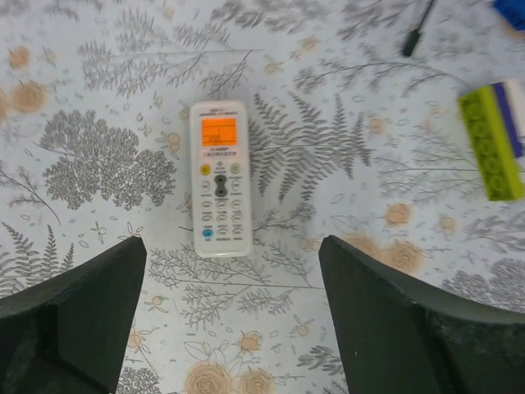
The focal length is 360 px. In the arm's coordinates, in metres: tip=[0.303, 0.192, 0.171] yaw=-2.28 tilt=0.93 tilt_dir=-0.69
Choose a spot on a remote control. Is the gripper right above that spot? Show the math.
Remote control: at (221, 208)
Spot straight below the gripper: (239, 232)
Offset right in the picture ≈ -0.015 m
Offset up in the picture ≈ 0.019 m
Picture right, in the arm's axes = (cos(yaw), sin(yaw)) = (cos(-2.28), sin(-2.28)) = (-0.651, -0.759)
Picture up, in the arm's axes = (-sin(yaw), cos(yaw)) = (0.759, -0.651)
Move = offset right × picture right + offset up × picture up = -0.015 × (-0.651, -0.759) + 0.019 × (0.759, -0.651) = (0.024, -0.001) m
Goal = tip + move = (0.303, 0.192) + (0.024, -0.001) = (0.327, 0.191) m
Distance to move = √(0.024² + (-0.001)²) = 0.024 m
Lined up (within 0.02 m)? 0.024 ≥ 0.02, so no
